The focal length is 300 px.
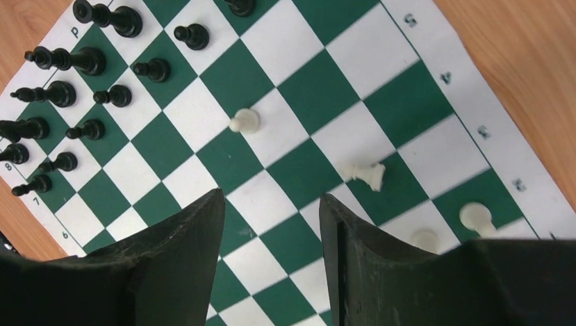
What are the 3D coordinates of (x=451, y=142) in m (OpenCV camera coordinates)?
(0.094, -0.012, 0.171)

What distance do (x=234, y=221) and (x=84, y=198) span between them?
131mm

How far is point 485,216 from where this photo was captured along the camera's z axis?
0.566ft

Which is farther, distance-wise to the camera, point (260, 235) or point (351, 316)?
point (260, 235)

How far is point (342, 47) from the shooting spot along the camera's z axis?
170 millimetres

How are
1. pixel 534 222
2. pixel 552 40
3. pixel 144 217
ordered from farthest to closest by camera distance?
pixel 144 217 → pixel 534 222 → pixel 552 40

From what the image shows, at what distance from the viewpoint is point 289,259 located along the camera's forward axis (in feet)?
0.702

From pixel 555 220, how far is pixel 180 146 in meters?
0.234

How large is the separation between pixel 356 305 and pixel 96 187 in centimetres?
23.4

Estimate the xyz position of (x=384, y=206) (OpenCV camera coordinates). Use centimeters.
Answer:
(6.1, 2.7, 18.9)

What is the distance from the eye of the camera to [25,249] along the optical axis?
0.273 metres

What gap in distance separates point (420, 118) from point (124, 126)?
19.9 cm

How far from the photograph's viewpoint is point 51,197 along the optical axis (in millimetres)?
247

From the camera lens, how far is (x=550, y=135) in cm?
16.1

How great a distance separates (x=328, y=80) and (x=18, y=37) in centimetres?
23.2

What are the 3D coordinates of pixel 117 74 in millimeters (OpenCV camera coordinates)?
(-119, -62, 204)

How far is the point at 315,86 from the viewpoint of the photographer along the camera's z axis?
178mm

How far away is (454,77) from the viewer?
0.532 ft

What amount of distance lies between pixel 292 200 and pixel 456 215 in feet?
0.332

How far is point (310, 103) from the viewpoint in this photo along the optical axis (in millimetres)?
182

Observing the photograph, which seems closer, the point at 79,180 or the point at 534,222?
the point at 534,222

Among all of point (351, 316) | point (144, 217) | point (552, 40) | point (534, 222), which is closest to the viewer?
point (351, 316)

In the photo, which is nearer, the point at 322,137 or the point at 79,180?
the point at 322,137
